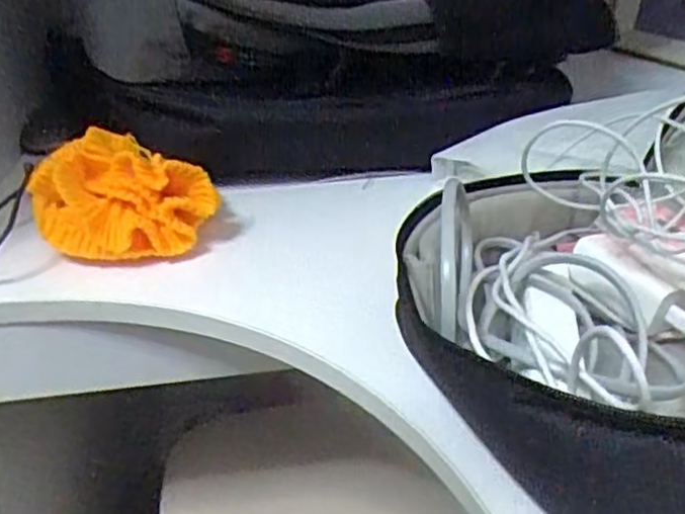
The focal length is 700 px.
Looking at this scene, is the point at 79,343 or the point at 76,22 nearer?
the point at 79,343

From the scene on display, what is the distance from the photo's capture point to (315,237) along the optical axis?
2.196 feet

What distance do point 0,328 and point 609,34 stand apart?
0.61 m

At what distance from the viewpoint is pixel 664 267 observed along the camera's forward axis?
1.210 feet

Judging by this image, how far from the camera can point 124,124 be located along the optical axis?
61.1cm

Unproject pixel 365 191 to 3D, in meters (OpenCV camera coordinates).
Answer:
(0.021, -0.058, 0.621)

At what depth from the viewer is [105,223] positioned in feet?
1.63

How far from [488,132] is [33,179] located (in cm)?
35.3

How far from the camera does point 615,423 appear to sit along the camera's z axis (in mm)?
258

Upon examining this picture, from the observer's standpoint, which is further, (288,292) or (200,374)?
(288,292)

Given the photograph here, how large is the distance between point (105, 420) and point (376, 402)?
1.804ft

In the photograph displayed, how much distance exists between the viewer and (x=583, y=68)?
2.373ft

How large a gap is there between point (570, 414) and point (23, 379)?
0.41 m

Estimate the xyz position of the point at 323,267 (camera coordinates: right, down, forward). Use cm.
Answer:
(-1.9, 1.0, 69.4)

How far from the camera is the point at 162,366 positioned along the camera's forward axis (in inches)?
20.59

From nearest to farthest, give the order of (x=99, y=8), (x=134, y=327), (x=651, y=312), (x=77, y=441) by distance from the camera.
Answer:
(x=651, y=312) < (x=134, y=327) < (x=99, y=8) < (x=77, y=441)

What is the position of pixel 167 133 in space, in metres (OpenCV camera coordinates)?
(-0.146, -0.104, 0.594)

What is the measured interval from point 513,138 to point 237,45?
0.780ft

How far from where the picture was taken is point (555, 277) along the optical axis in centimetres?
37.6

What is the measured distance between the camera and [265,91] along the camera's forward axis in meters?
0.60

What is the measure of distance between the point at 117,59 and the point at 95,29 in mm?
27

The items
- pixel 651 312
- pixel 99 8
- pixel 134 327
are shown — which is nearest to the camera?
pixel 651 312

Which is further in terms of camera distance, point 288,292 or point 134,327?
point 288,292
